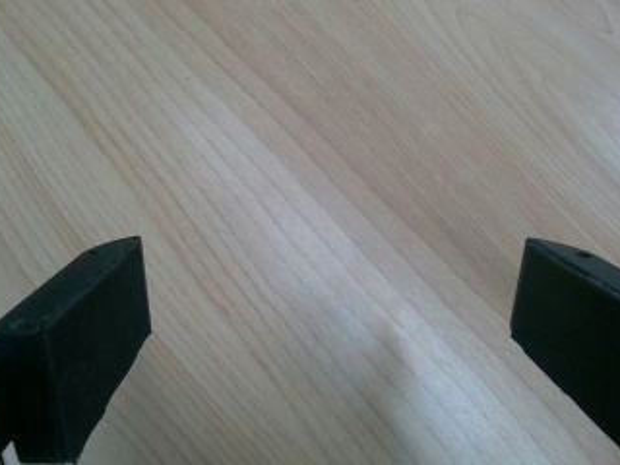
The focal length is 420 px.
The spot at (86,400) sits 0.067 metres from the camera.
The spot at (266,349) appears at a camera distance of 0.144 metres.
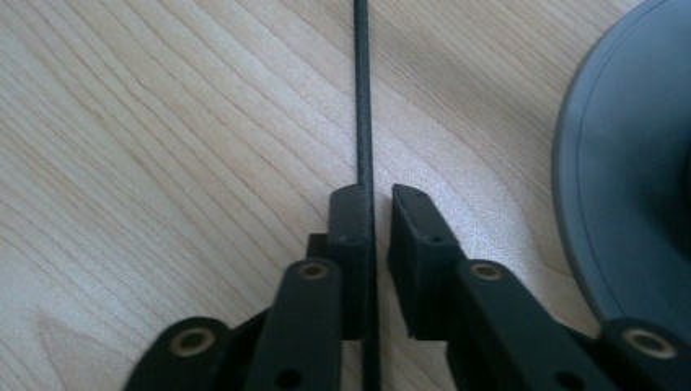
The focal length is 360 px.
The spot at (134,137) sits 0.121 metres from the camera.
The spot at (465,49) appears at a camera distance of 0.123 metres.
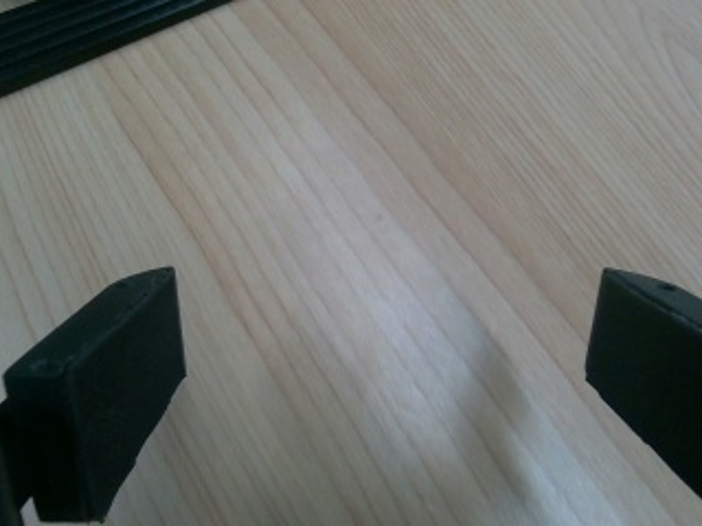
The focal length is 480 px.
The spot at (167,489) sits 0.111 metres from the camera.
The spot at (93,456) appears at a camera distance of 0.063 metres.
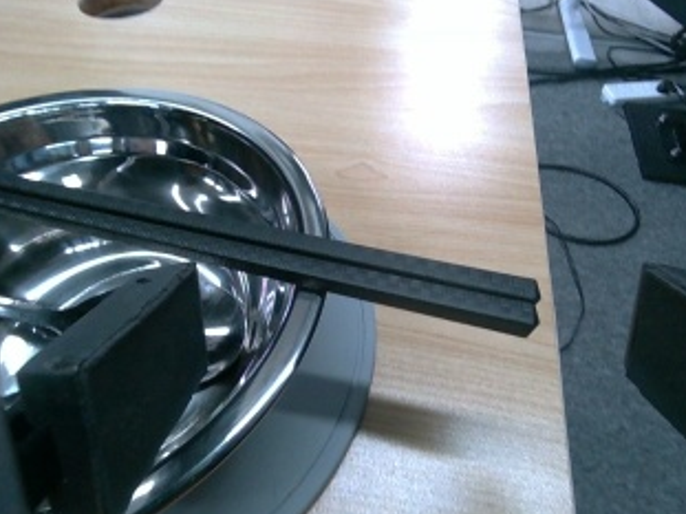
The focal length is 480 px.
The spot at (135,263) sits 0.169 metres from the camera.
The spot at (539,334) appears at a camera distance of 0.160 metres.
